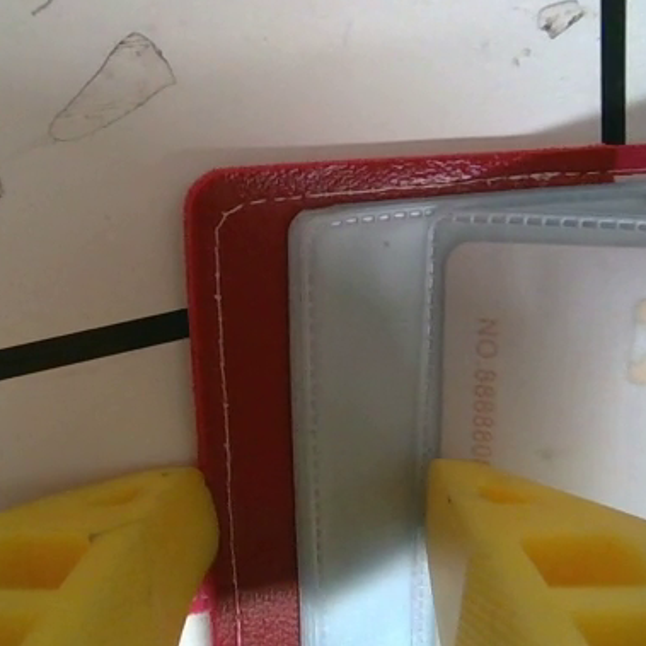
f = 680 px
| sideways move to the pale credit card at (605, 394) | right: 38 mm |
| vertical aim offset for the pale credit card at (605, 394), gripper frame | up: 18 mm |
